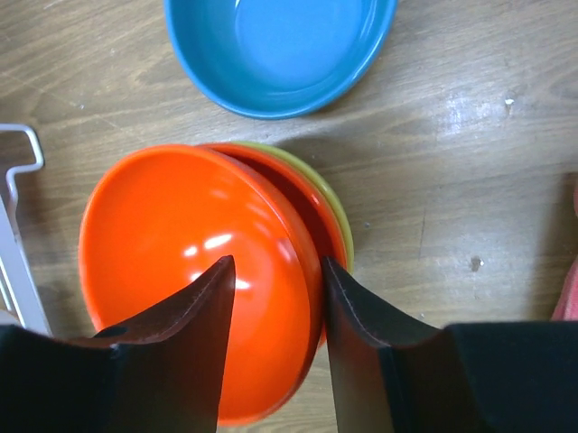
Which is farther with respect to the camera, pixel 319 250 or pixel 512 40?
pixel 512 40

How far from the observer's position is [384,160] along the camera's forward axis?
8.21 inches

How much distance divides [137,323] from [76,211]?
24.9cm

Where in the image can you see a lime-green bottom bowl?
[340,220]

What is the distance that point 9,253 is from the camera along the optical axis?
0.247 meters

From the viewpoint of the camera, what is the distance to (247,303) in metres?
0.182

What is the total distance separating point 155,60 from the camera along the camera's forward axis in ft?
0.778

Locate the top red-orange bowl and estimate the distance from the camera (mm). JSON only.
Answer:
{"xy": [181, 262], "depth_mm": 184}

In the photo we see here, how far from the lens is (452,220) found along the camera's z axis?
205 millimetres

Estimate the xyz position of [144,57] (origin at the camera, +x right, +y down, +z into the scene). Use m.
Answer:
(-0.100, -0.110, 0.239)

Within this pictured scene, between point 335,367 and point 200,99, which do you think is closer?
point 335,367

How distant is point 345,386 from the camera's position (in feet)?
0.283

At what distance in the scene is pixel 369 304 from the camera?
9.2cm

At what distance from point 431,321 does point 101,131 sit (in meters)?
0.266

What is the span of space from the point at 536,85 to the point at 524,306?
4.80 inches

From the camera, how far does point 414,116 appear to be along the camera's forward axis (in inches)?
7.83

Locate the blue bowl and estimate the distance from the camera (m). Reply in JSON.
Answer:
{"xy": [271, 44], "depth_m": 0.207}

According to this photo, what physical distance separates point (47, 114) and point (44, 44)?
50mm

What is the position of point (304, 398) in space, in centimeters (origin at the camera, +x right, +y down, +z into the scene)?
(1.0, 13.3, 26.1)

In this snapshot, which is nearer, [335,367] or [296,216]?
[335,367]
